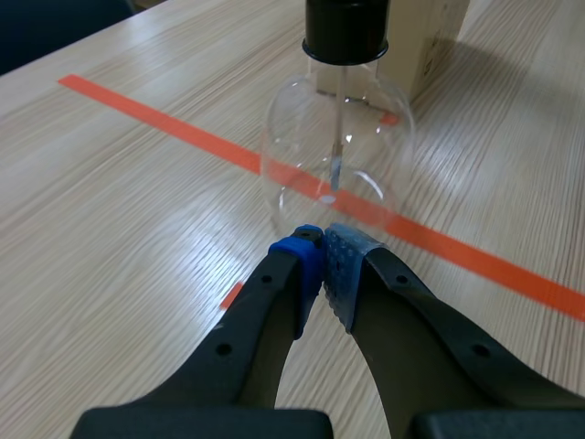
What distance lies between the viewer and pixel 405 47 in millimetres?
285

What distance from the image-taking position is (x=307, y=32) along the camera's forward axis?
0.16 metres

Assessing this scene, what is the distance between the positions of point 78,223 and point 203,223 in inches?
3.49

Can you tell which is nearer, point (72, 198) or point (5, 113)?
point (72, 198)

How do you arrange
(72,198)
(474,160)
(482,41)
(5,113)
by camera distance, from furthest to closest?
1. (482,41)
2. (5,113)
3. (474,160)
4. (72,198)

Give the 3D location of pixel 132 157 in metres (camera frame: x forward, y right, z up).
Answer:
(0.293, -0.134, 0.057)

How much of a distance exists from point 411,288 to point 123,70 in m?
0.40

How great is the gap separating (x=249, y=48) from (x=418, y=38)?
203 millimetres

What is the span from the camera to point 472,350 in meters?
0.07

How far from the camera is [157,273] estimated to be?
8.85 inches

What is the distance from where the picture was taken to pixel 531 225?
24.4 cm

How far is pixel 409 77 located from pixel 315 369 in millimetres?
246

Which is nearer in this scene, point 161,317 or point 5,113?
point 161,317

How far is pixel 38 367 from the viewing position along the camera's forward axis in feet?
0.62

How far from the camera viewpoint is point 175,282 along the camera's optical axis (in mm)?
221

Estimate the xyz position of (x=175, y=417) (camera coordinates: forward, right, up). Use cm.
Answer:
(4.7, -1.6, -2.5)

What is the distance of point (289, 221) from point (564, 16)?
0.47 meters

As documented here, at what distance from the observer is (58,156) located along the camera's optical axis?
294mm

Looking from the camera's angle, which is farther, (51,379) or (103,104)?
(103,104)

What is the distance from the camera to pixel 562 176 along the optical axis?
0.893 ft

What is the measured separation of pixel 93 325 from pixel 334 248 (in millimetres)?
159

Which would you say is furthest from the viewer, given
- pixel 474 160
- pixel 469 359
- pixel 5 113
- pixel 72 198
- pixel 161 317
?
pixel 5 113

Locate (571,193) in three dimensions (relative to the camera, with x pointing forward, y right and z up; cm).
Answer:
(26.1, 20.3, 2.4)
